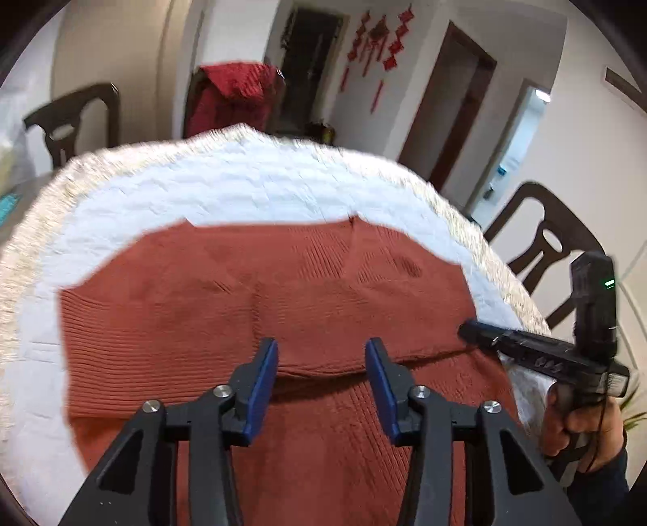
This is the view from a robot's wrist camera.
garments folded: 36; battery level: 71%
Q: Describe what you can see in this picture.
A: A rust-red knit sweater lies partly folded on a table with a pale quilted cover, with your gripper jaws in front, a person's hand holding another black gripper device at the right, and dark chairs and doorways behind.
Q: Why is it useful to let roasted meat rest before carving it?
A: Resting helps the meat hold on to its juices when it is cut.
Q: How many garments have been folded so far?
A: 36 garments
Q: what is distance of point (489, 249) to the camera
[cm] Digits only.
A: 38.0
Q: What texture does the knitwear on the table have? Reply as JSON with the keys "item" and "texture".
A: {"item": "knitwear", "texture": "ribbed"}
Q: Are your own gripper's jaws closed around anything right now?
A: No, your jaws are open and not holding anything.
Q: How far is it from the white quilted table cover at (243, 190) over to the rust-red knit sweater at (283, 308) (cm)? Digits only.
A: 18.3
